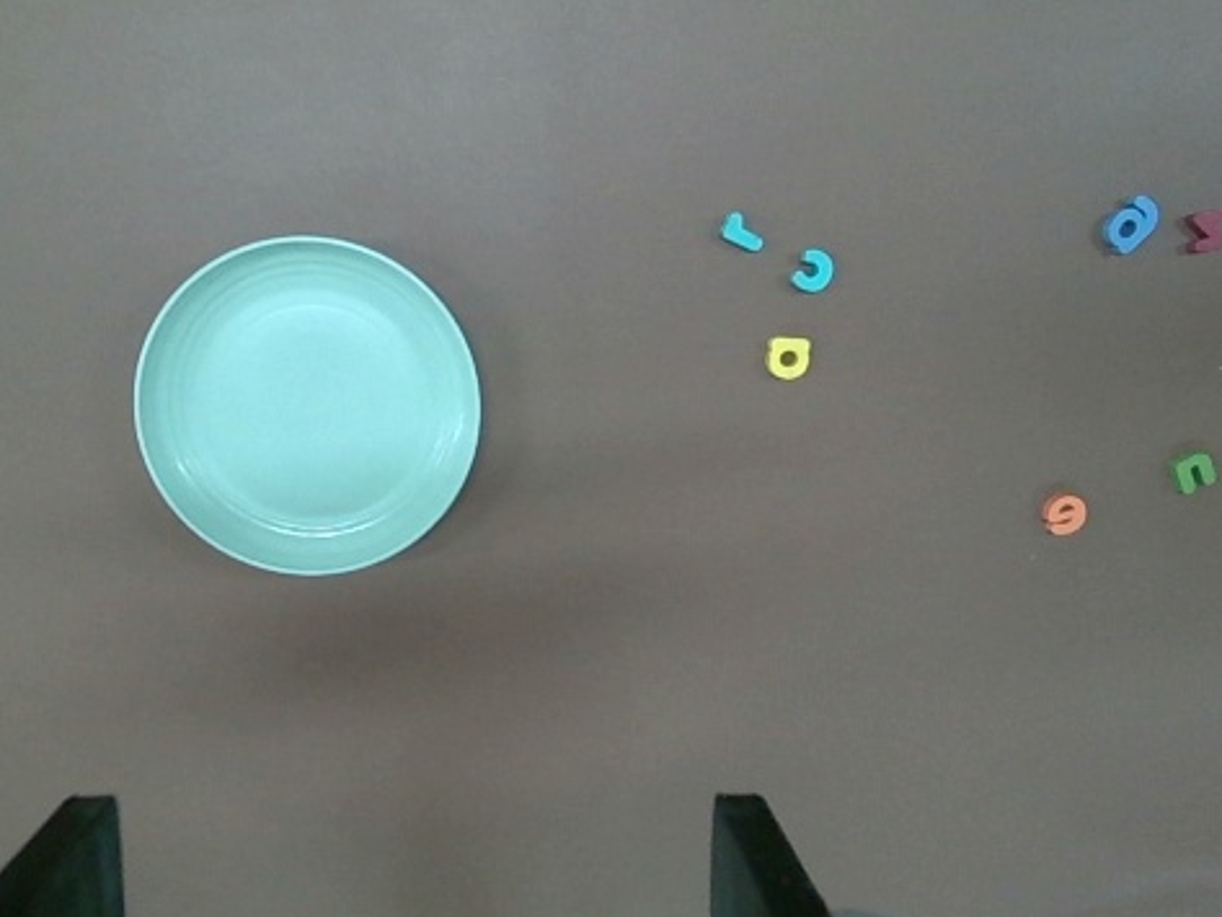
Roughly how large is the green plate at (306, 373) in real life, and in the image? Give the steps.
Real size: about 19.8 cm
Opposite edges: (135, 405), (479, 405)
Size in pixels = 479 - 135 = 344 px
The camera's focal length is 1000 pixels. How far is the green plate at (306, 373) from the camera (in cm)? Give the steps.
Depth = focal length * real size / size in pixels = 1000 * 19.8 / 344 = 57.6 cm
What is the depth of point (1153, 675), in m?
0.670
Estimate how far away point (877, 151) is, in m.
0.593
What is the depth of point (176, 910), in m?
0.663
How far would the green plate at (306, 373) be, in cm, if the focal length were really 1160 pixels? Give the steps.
Depth = focal length * real size / size in pixels = 1160 * 19.8 / 344 = 66.8 cm
